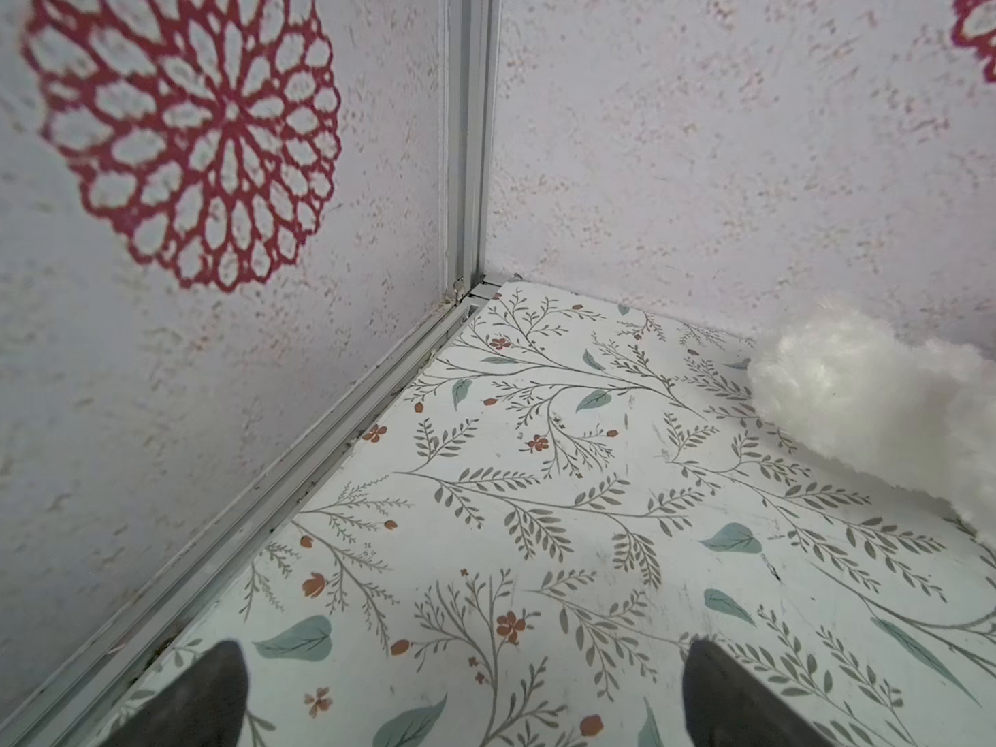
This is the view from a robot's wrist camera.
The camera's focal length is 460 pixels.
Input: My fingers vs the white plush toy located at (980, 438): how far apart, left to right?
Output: Right 0.182 meters
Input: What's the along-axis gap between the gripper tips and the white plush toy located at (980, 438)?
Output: 0.077 meters
